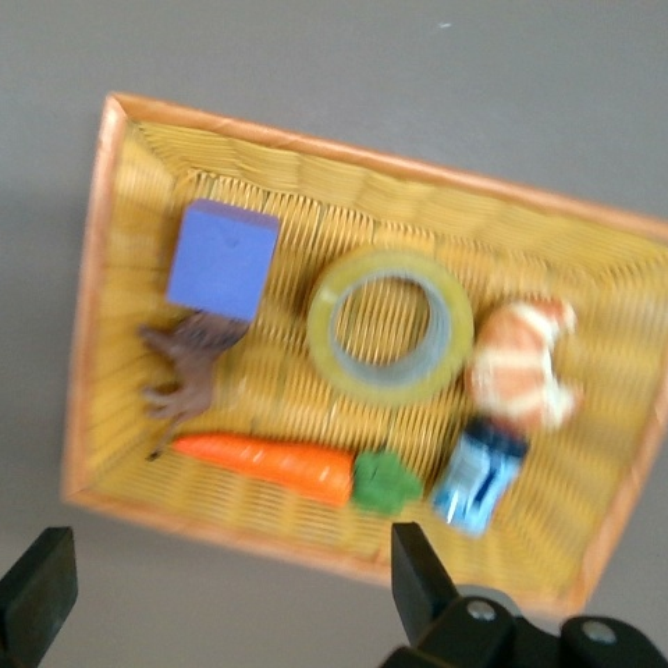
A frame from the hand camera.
To fix the centring error on the yellow wicker tray seen at <633, 274>, should the camera be rotated right or left?
a. left
b. right
b. right
From the point of view of a person staring straight into this camera, is the yellow wicker tray seen at <633, 274> toward their left or right?
a. right
b. left
b. left
